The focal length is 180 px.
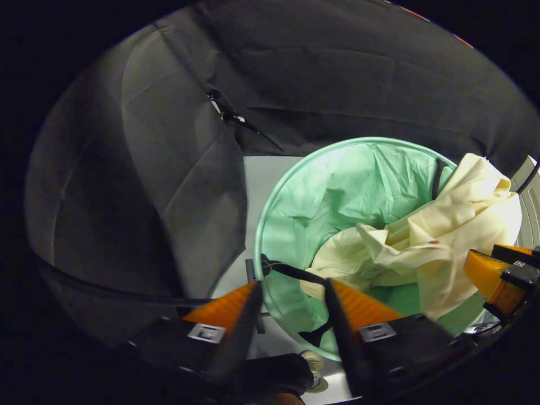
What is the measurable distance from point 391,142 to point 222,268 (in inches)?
27.77

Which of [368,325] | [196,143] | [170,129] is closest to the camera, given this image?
[368,325]

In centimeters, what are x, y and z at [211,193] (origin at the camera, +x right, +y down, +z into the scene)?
(-21.6, -3.9, 64.0)

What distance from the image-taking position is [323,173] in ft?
0.942

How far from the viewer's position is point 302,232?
0.318 metres

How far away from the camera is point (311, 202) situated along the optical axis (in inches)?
11.60

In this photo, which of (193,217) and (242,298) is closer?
(242,298)

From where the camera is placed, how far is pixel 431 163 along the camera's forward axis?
22.4 centimetres

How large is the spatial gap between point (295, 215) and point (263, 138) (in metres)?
0.624

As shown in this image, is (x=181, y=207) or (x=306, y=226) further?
(x=181, y=207)

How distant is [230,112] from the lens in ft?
2.190

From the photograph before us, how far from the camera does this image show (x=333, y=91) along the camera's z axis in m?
0.555

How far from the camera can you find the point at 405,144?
0.245 metres

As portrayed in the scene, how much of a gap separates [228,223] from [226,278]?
250 millimetres

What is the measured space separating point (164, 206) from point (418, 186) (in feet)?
2.229

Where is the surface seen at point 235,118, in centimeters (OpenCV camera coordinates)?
(-15.8, -40.4, 68.9)

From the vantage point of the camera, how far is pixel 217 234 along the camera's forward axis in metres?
0.651

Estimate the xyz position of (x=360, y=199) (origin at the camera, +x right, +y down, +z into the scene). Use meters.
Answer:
(0.194, -0.008, 0.352)

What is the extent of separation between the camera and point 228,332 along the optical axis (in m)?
0.068

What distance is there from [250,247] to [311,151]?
574 mm

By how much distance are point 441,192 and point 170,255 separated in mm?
714

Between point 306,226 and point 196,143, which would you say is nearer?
point 306,226

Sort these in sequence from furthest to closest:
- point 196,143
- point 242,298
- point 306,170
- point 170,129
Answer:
point 196,143
point 170,129
point 306,170
point 242,298
